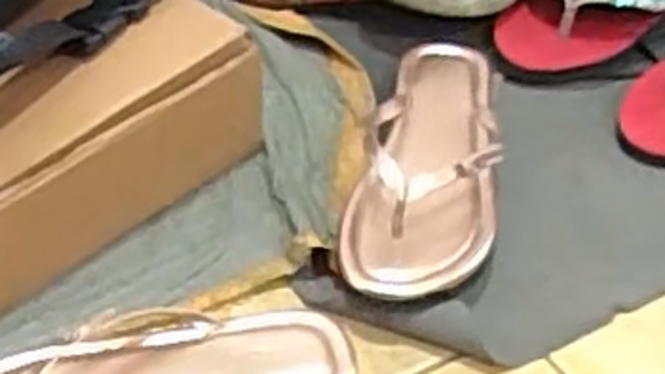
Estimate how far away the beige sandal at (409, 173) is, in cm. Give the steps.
Opposite edges: (443, 44), (406, 302)
Physical size ≈ 18.0 cm
Size in pixels = √((443 - 406)² + (302 - 44)²) = 261 px
Focal length ≈ 1140 px
Depth = focal length × physical size / size in pixels = 1140 × 18.0 / 261 = 78.6 cm
